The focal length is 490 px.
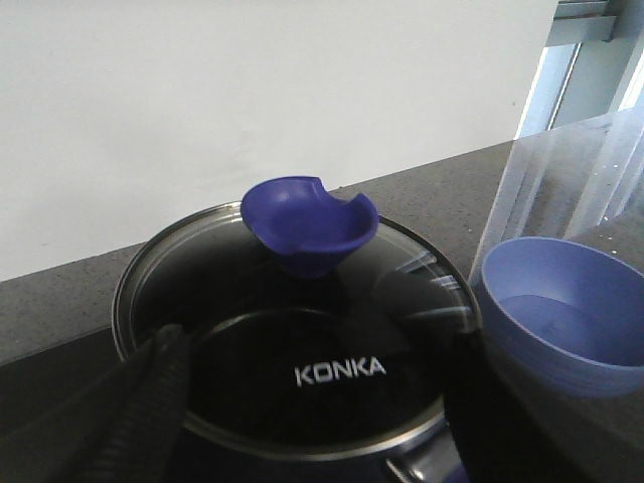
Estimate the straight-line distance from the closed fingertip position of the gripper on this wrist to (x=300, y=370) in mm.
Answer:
80

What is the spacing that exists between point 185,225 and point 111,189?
0.199m

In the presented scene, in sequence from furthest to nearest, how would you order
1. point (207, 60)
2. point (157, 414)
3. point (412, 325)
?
point (207, 60), point (412, 325), point (157, 414)

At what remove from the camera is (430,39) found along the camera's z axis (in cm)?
58.0

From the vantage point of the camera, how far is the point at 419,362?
0.205m

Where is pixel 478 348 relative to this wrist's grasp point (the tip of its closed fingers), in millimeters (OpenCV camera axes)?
(32, -7, -15)

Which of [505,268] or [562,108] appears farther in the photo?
[562,108]

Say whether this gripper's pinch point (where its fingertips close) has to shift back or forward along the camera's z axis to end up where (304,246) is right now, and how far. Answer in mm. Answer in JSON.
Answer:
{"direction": "forward", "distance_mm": 78}

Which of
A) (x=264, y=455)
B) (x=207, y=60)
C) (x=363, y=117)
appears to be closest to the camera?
(x=264, y=455)

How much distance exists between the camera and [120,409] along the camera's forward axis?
7.6 centimetres

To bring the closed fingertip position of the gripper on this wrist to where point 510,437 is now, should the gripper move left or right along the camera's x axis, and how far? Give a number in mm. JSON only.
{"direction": "right", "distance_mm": 32}

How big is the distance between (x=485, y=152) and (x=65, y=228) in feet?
1.906

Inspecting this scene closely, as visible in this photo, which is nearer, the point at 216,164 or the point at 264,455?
the point at 264,455

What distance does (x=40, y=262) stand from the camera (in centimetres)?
44.0

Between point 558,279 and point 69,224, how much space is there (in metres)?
0.436

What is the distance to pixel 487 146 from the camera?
775 mm

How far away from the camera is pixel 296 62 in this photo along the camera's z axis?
1.600ft

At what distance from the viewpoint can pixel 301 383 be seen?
188mm

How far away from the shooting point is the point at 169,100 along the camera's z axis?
1.409 feet

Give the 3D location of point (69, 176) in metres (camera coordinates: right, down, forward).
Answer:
(-0.209, -0.037, 0.413)

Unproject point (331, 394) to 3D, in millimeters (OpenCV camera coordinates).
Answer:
(3, 64, 185)

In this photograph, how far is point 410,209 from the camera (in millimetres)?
599

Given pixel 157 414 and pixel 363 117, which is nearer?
pixel 157 414

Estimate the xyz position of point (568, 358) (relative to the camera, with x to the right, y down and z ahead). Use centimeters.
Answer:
(16.4, 9.2, 33.5)

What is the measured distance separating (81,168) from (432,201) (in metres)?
0.395

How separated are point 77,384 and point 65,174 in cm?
16.8

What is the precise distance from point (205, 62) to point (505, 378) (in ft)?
1.325
